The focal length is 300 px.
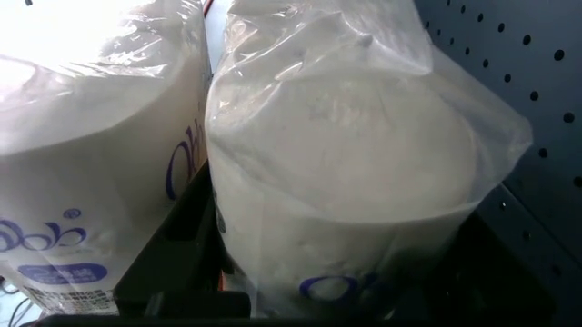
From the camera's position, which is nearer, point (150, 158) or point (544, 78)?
point (150, 158)

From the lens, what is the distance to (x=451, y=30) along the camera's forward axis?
0.861ft

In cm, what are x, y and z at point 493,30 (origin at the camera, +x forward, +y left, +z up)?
(21.7, -14.9, 9.8)

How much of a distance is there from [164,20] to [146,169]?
66 mm

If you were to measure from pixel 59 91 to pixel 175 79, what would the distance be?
0.029 metres

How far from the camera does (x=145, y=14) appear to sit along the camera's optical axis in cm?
11.7

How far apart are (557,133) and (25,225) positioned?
9.77 inches

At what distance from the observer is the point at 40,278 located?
9.5cm

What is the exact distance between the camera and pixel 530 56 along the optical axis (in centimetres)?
18.8

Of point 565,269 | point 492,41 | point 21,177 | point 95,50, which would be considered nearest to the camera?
point 21,177

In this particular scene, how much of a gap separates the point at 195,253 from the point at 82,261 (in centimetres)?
4.1

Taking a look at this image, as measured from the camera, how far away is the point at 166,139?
0.091m

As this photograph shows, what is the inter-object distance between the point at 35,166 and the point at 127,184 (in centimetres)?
2.1

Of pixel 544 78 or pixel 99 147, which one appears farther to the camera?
pixel 544 78

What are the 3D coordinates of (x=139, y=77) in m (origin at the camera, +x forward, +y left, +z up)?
(0.083, 0.042, 0.024)

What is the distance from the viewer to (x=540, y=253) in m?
0.189

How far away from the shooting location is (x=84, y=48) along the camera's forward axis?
0.090 metres

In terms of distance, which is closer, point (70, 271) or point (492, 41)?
point (70, 271)

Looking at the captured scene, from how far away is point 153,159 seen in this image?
0.088 metres

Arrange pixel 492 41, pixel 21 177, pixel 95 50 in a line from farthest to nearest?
pixel 492 41 > pixel 95 50 > pixel 21 177

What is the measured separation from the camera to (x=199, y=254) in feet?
0.259

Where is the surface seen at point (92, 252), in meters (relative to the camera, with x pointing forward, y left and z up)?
(0.090, 0.060, -0.027)
